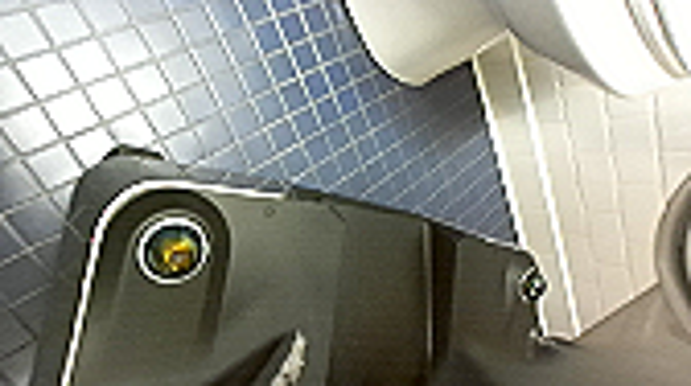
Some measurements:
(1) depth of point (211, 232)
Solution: roughly 12.6 in
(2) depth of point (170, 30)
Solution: roughly 20.9 in
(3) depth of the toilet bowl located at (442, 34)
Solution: roughly 24.7 in
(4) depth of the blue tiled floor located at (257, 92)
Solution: roughly 24.0 in
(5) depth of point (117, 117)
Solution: roughly 19.9 in
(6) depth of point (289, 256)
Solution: roughly 14.4 in
